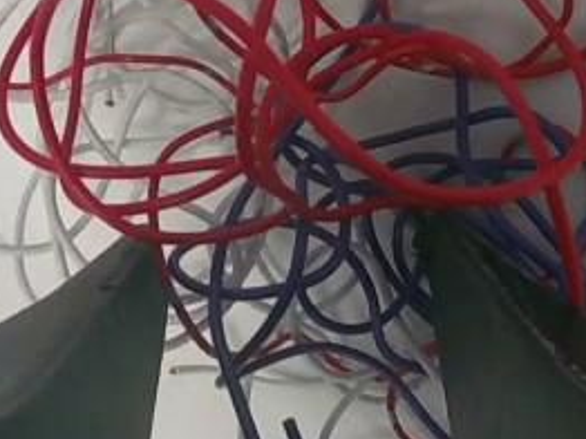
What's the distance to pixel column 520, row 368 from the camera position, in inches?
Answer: 3.6 in.
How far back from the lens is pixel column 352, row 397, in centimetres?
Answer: 17.2 cm.
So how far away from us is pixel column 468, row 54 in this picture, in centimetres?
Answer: 13.7 cm.
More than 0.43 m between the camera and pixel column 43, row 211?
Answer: No.
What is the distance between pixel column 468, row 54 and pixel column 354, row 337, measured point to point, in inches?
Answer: 2.2 in.
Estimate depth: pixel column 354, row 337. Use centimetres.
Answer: 15.9 cm.
